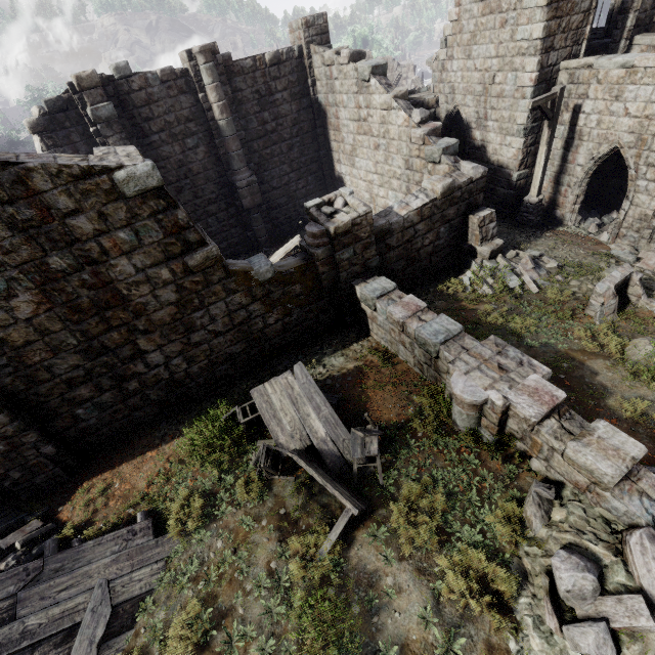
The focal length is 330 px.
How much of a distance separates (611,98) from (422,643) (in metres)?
15.3

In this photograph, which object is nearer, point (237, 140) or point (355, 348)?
point (355, 348)

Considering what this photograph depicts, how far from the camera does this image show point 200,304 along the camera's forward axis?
315 inches

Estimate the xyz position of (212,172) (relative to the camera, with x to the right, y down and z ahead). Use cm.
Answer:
(-529, -713, 1505)

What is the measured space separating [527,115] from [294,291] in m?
11.2

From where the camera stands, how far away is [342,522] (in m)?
5.71

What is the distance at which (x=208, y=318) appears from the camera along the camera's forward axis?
8.30m

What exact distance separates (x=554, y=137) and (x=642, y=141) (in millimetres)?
2457

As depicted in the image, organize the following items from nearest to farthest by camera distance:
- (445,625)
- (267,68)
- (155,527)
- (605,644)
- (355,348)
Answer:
1. (605,644)
2. (445,625)
3. (155,527)
4. (355,348)
5. (267,68)

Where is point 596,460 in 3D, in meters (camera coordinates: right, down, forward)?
(3.93, 1.94, 4.79)

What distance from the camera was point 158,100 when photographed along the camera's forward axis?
12875 millimetres

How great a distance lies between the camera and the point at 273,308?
29.8 ft

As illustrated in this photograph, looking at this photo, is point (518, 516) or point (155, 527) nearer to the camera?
point (518, 516)

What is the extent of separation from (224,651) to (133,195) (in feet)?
25.5

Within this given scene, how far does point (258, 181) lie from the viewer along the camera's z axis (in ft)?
53.3

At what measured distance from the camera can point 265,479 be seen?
276 inches

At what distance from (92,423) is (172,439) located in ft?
6.37

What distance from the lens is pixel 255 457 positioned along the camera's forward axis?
23.2 feet

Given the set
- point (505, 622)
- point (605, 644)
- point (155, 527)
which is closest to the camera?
point (605, 644)

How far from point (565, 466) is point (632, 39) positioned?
16.0m

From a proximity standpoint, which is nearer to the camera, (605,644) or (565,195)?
(605,644)

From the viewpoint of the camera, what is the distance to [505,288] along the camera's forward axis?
408 inches

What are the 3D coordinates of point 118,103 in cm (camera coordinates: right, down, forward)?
(-776, -830, 1215)
